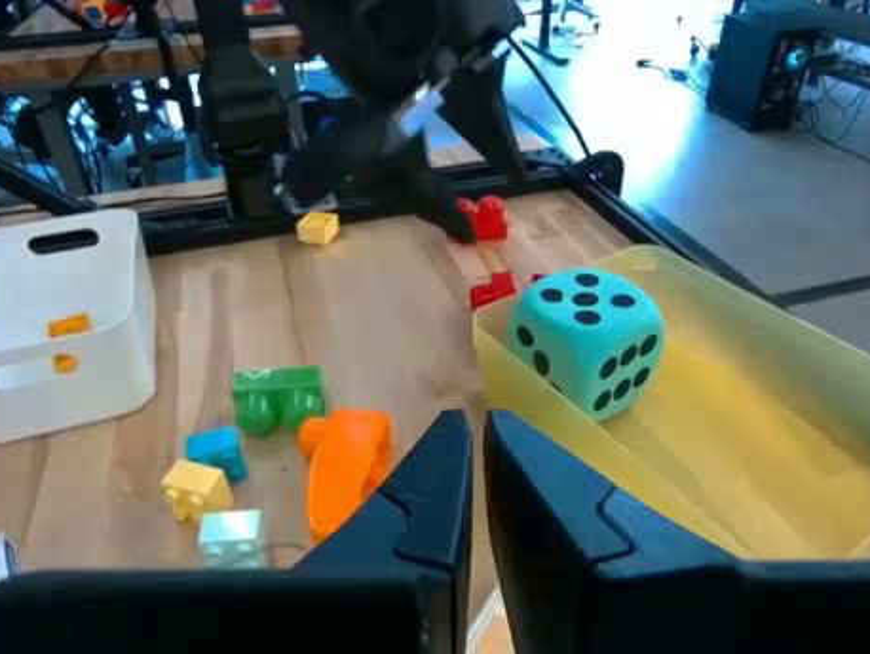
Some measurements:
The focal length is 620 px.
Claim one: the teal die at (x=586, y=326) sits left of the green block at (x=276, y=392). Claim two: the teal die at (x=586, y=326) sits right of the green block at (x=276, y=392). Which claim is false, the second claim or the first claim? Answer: The first claim.
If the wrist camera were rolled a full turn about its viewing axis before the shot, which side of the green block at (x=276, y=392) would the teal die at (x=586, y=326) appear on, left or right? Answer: Right.
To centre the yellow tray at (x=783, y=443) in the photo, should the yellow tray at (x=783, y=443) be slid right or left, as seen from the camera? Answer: Left.
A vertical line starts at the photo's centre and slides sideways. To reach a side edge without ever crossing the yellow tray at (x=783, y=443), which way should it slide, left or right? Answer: Left.
